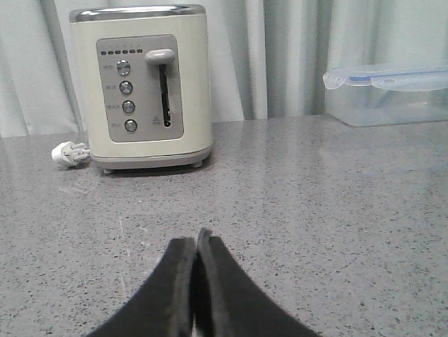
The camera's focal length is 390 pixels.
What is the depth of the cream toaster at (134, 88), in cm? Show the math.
Physical size ≈ 13.9 cm
Opposite edges: (81, 91), (209, 84)
Size in pixels = √((209 - 81)² + (91 - 84)²) = 128 px
Distance = focal length · physical size / size in pixels = 390 · 13.9 / 128 = 42.4 cm
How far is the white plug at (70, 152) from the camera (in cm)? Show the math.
Physical size ≈ 3.1 cm
Opposite edges: (70, 141), (70, 165)
Size in pixels = 165 - 141 = 24 px
Distance = focal length · physical size / size in pixels = 390 · 3.1 / 24 = 50.4 cm
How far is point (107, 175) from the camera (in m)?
0.466
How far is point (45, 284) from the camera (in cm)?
27.1
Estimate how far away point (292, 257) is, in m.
0.281
